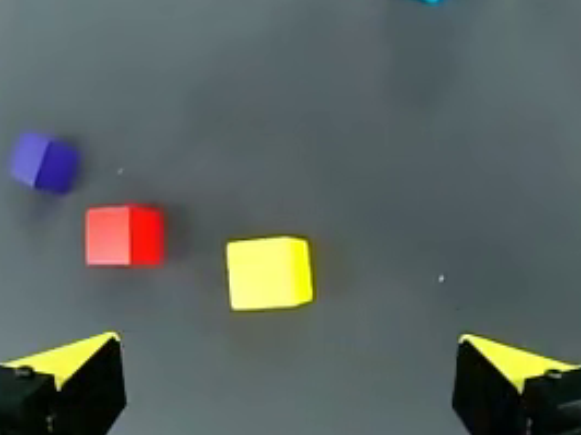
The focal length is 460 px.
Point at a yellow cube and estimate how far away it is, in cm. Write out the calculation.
Pixel: (269, 269)
Edge pixels: (267, 237), (272, 309)
Size in pixels = sqrt((272 - 267)**2 + (309 - 237)**2) = 72 px
Physical size ~ 3.1 cm
Depth = focal length * physical size / size in pixels = 460 * 3.1 / 72 = 19.8 cm
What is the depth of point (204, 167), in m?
0.246
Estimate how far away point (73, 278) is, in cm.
26.0
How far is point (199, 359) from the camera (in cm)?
22.7
